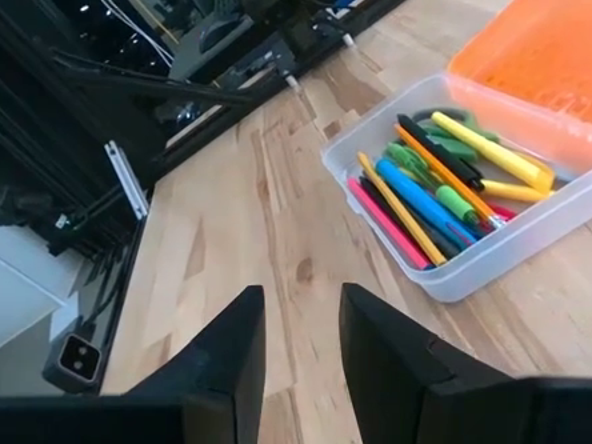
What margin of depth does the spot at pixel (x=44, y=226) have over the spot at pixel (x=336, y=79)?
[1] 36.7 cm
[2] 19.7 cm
2

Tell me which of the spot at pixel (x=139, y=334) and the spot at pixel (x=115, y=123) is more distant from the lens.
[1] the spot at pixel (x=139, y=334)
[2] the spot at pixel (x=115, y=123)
2

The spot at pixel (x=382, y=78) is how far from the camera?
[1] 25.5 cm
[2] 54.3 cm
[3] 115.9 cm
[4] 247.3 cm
2

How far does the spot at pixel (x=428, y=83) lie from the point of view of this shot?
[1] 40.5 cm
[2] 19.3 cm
1

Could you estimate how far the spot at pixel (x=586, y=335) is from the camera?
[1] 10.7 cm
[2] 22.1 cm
2

